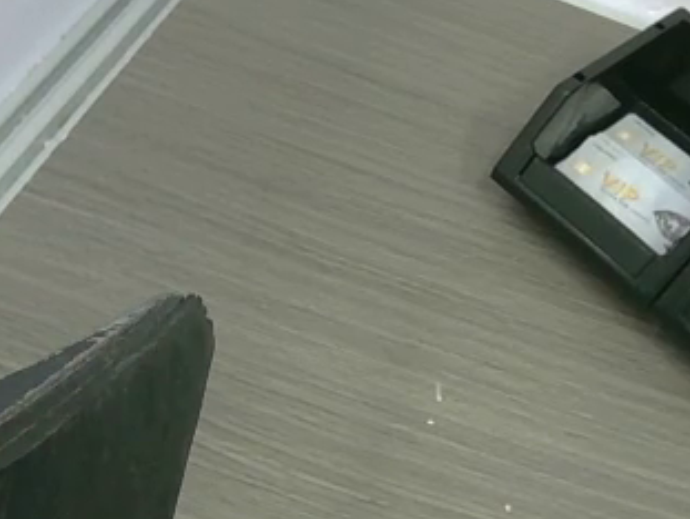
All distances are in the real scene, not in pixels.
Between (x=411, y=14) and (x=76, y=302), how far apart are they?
313 mm

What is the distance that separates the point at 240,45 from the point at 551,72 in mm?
214

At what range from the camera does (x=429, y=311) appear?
470mm

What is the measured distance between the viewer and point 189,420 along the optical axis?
5.77 inches

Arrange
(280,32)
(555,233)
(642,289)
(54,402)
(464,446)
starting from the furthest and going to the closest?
(280,32) → (555,233) → (642,289) → (464,446) → (54,402)

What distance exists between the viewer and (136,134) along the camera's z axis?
51.6 centimetres

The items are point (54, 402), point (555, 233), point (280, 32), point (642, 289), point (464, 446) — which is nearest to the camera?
point (54, 402)

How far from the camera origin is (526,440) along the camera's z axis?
0.433 m

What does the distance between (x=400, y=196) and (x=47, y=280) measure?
0.634 feet

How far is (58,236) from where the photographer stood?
469 millimetres

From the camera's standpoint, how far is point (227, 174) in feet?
1.668

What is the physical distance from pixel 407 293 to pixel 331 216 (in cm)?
6.4

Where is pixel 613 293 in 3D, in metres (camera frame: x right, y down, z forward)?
(0.156, 0.020, 0.493)

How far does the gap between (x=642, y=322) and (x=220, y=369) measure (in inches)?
9.20

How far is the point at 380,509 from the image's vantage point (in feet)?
1.327

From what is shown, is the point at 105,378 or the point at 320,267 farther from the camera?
the point at 320,267

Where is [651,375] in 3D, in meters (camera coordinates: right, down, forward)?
(0.168, 0.064, 0.463)

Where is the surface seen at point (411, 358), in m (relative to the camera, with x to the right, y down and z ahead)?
(0.035, 0.051, 0.452)

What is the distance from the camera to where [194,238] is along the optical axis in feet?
1.574

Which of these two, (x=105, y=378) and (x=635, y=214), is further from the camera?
(x=635, y=214)

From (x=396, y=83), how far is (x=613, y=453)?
27.6 cm

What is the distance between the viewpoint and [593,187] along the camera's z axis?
52.4 cm

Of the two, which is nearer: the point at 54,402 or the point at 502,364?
the point at 54,402
